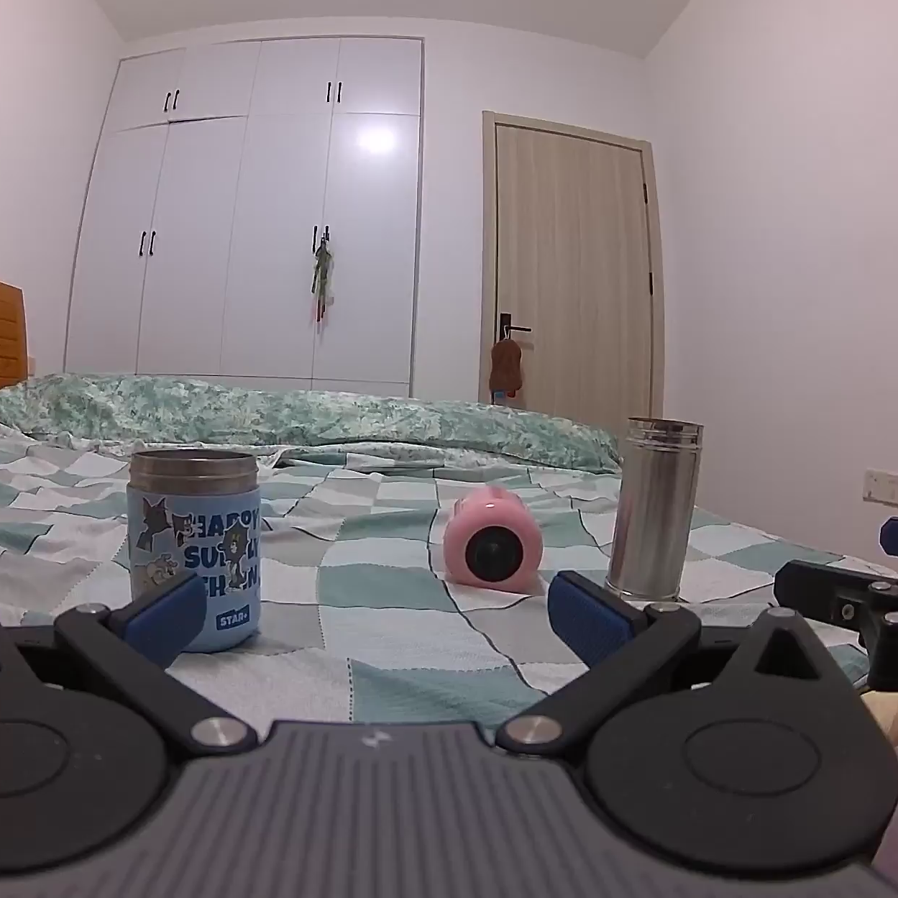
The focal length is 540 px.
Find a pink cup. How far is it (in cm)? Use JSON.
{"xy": [493, 546], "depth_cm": 40.1}
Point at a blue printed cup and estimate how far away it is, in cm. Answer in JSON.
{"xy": [196, 550], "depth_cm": 26.8}
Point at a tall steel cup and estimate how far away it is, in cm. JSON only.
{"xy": [655, 508], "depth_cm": 34.7}
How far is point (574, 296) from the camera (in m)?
2.278
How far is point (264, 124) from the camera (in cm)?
222.2
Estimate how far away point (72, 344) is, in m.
2.291
